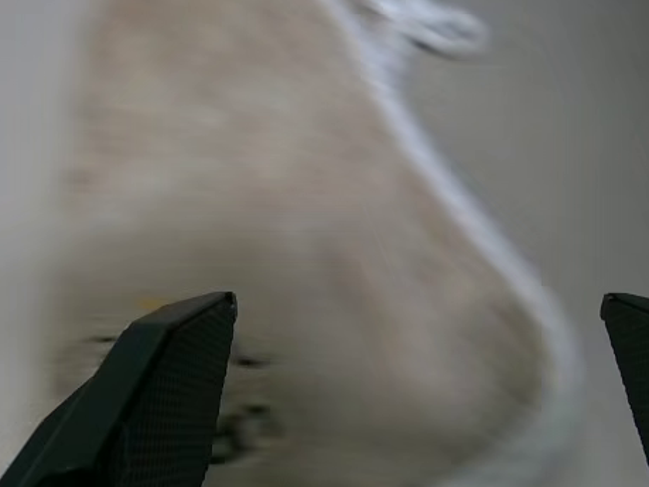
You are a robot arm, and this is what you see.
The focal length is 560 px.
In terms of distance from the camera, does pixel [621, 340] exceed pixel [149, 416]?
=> yes
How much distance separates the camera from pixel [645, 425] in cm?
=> 8.6
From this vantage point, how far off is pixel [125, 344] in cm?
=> 7.6
